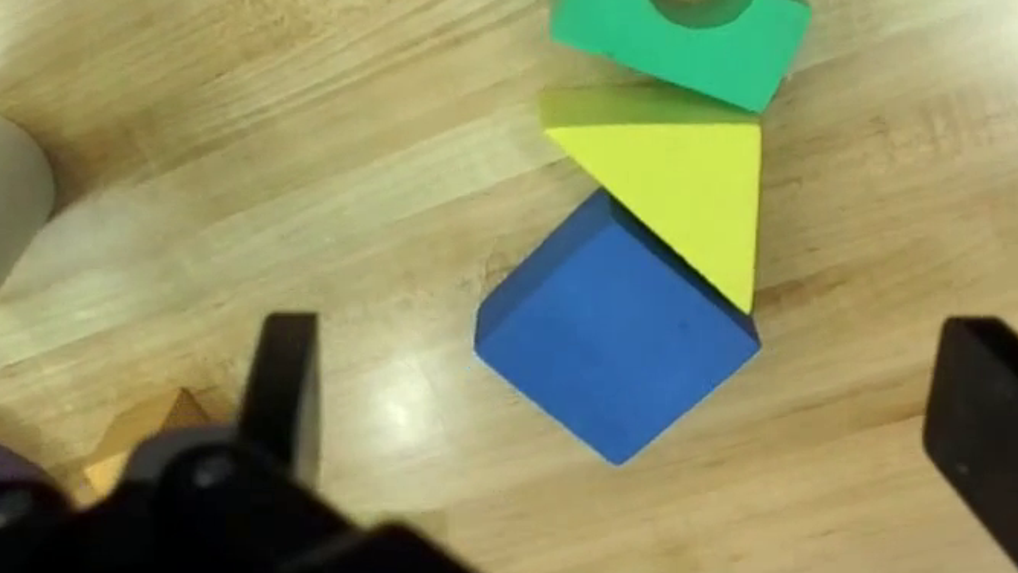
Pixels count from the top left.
camera to the yellow triangular block @ (x=669, y=145) distance pls
Answer:
14.7 inches.
Looking at the picture, what's the actual width of the blue block @ (x=614, y=336)?
Answer:
3.2 inches.
